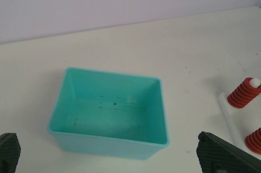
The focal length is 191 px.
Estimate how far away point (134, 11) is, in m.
0.48
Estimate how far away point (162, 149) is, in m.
0.28
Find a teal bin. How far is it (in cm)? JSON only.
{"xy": [110, 114], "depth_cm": 31.9}
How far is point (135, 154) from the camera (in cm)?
25.3
